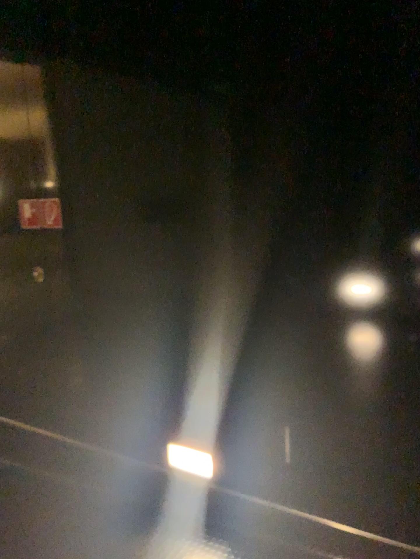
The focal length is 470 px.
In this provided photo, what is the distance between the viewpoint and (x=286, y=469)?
2037 millimetres

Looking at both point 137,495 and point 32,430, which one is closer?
point 137,495

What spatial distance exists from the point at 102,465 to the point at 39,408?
506 mm

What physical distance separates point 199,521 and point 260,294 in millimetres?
1208

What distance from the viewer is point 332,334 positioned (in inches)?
71.3

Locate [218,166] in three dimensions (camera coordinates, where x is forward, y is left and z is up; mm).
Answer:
(1929, -40, 441)

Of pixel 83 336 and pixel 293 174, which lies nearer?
pixel 293 174

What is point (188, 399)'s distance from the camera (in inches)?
89.4

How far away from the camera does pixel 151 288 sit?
2.24m

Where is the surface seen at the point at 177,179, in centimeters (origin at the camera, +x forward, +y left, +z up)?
(205, 14, 41)

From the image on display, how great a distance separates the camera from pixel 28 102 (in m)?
2.52

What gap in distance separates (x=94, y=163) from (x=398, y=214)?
1.42 meters

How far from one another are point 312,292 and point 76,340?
1.39 meters

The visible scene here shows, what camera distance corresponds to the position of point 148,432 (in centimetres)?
246

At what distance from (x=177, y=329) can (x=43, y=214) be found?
1.00 metres

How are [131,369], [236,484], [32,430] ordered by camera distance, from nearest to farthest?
1. [236,484]
2. [131,369]
3. [32,430]

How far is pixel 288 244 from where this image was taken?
6.07ft

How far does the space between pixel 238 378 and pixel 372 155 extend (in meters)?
1.08

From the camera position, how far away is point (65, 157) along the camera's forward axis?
7.80 ft

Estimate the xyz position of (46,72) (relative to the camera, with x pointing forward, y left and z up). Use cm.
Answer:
(234, 81, 100)

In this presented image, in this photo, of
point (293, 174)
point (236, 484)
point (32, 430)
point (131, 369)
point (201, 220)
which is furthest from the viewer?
point (32, 430)

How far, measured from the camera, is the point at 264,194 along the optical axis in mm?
1863

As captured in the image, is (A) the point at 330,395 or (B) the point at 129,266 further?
(B) the point at 129,266
